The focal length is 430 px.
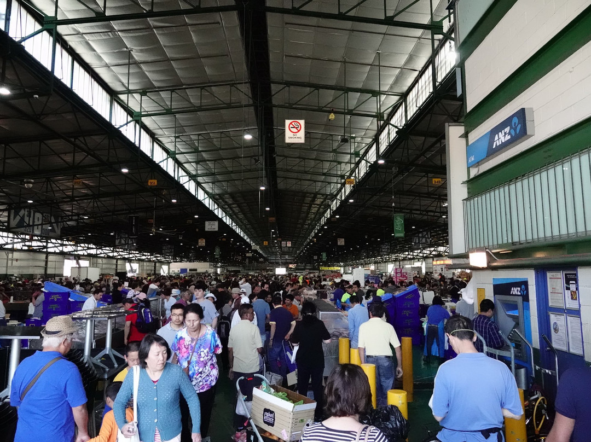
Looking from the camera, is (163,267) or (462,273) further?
(163,267)

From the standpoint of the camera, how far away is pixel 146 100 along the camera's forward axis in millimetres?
17609

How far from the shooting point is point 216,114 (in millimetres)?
19078

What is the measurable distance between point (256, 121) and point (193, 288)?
9.12m

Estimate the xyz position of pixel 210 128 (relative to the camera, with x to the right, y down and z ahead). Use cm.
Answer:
(-413, -447, 2069)

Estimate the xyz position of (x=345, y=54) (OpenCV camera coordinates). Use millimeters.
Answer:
(1646, -5537, 14180)

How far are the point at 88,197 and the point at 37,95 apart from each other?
15.4 m

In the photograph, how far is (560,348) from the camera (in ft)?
17.2

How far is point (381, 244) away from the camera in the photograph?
54.4m

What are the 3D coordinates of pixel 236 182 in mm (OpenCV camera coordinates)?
(-4325, -2837, 31375)

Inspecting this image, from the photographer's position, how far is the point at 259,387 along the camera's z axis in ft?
16.0

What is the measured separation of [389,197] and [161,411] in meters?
26.8

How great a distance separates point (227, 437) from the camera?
5602 millimetres

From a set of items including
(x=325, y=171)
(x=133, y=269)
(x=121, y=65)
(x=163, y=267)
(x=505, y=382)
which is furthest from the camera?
(x=163, y=267)

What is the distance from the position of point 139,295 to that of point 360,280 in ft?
57.2

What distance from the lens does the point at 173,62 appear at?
14.6 m

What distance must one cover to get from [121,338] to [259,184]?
2038 centimetres

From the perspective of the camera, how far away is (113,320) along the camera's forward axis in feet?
36.3

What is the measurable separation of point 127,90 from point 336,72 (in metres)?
7.45

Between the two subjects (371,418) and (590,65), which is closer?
(371,418)

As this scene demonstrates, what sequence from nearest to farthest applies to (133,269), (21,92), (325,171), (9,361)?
1. (9,361)
2. (21,92)
3. (325,171)
4. (133,269)

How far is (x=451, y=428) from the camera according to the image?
316 cm

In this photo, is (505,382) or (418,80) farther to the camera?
(418,80)
